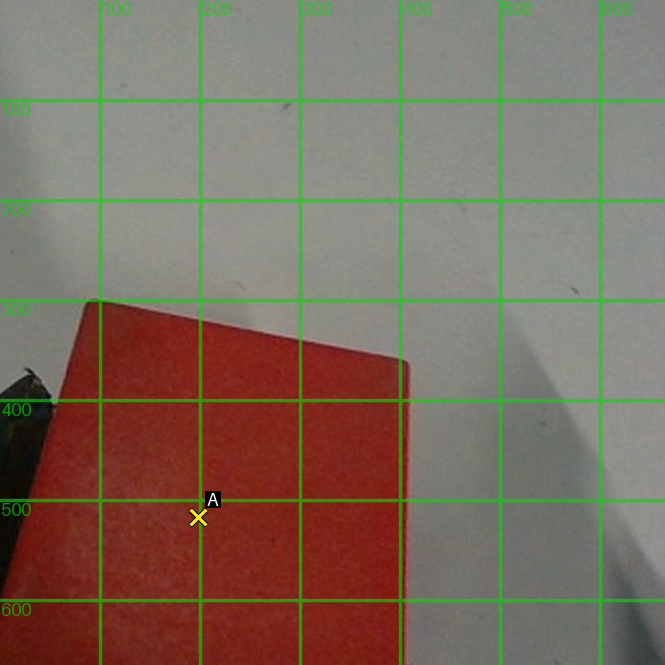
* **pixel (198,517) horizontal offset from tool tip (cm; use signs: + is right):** -2.0
